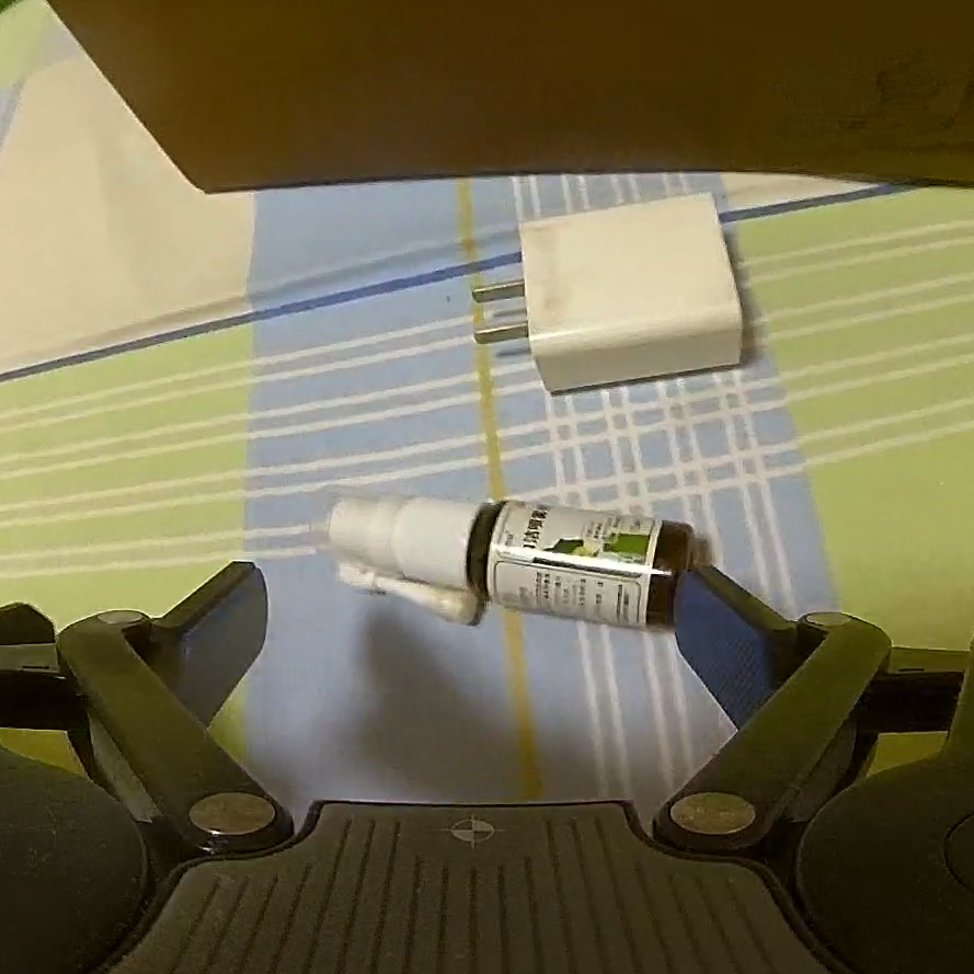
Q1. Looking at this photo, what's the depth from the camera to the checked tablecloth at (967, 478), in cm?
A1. I'd say 17.4 cm.

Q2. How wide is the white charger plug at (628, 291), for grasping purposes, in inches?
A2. Best guess: 1.7 in.

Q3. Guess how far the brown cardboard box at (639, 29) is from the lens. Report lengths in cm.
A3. Its depth is about 18.0 cm.

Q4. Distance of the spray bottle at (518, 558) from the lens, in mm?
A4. Approximately 171 mm.

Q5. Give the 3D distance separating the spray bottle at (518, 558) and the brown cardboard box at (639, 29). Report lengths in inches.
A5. Looks like 4.9 in.

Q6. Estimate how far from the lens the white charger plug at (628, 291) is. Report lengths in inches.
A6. Maybe 7.5 in.

